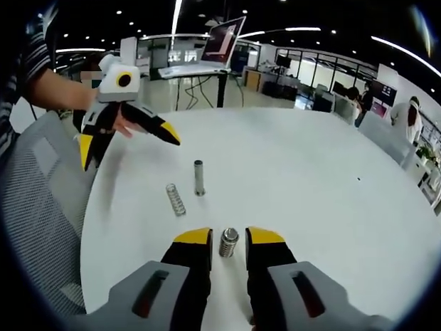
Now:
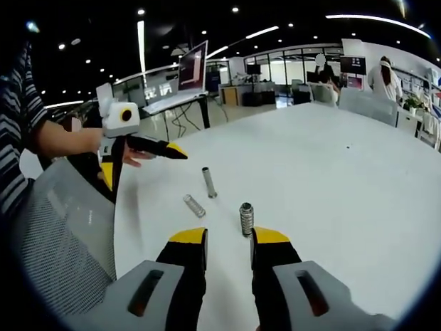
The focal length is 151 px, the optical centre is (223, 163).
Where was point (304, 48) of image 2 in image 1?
[340, 58]
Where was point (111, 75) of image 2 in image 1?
[139, 30]
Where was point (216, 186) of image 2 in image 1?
[207, 182]
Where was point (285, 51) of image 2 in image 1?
[320, 55]
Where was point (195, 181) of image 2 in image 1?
[185, 170]
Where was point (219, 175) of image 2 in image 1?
[212, 167]
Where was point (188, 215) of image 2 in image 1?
[167, 208]
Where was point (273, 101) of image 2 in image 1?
[293, 98]
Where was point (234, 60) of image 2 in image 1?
[267, 47]
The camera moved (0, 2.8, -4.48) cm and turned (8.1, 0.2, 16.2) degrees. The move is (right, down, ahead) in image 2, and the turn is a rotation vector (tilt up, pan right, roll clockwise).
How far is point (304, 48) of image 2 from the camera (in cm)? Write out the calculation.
Same point in image 1: (340, 58)
Lens distortion: too large to triangulate
Depth by eye ~ 347.0 cm
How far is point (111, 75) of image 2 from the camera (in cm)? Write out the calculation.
Same point in image 1: (139, 30)
Lens distortion: too large to triangulate
Depth by eye ~ 347.1 cm
